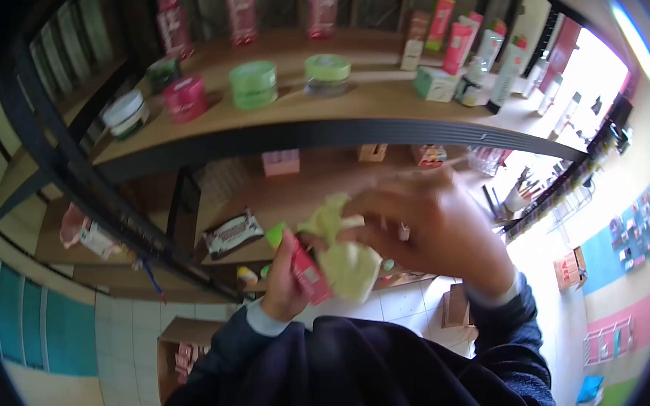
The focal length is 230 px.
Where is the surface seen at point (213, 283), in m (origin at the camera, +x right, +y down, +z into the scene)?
(-0.489, 0.349, 0.875)

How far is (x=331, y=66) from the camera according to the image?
0.747 ft

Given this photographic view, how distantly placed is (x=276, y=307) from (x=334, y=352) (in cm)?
8.9

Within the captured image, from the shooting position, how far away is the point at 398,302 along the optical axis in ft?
4.31

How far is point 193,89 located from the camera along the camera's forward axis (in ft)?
0.66

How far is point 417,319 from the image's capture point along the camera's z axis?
1.24m

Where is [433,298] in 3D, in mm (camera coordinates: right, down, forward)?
(730, 629, 1323)

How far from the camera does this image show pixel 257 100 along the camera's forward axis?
225 mm

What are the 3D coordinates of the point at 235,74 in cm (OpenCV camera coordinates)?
(-9.7, -14.3, 21.2)

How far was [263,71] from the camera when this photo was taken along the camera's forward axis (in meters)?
0.21

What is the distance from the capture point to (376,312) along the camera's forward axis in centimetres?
122.9

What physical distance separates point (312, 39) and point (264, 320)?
19.91 inches

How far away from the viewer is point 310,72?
231 mm

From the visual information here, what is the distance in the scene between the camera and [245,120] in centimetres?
22.4

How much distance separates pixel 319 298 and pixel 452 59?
0.41 meters

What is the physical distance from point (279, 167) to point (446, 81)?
0.53 m
